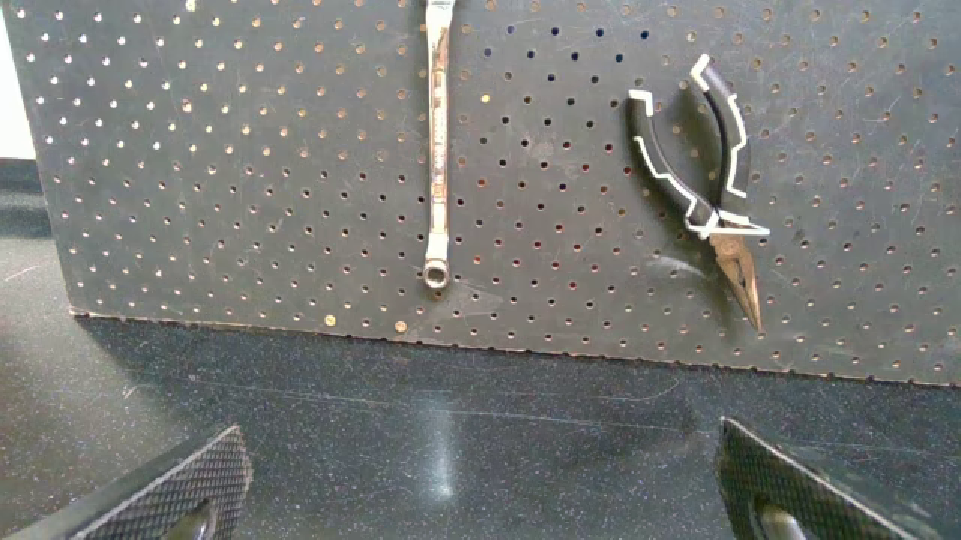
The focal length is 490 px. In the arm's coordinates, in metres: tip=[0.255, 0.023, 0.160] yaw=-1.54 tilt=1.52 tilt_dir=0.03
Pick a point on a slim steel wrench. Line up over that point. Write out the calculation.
Slim steel wrench: at (436, 150)
Where the gripper would land: below the image
Gap right in the image ≈ -0.036 m
Gap up in the image ≈ 0.232 m
Image right, in the arm's axes = (cos(yaw), sin(yaw)) = (cos(-1.54), sin(-1.54)) = (0.031, -1.000)
Image up, in the arm's axes = (-sin(yaw), cos(yaw)) = (1.000, 0.031)
Move = gap right × image right + gap up × image up = -0.036 × (0.031, -1.000) + 0.232 × (1.000, 0.031) = (0.231, 0.043) m
Target = tip + move = (0.255, 0.023) + (0.231, 0.043) = (0.486, 0.066) m
Length of the move = √(0.231² + 0.043²) = 0.235 m
Already lined up (within 0.02 m)? 0.235 ≥ 0.02, so no
